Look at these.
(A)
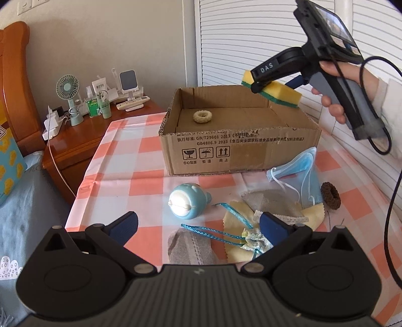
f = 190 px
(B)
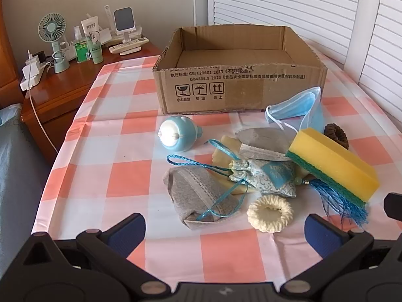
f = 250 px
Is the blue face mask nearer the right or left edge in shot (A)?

right

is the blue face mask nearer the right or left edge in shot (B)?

right

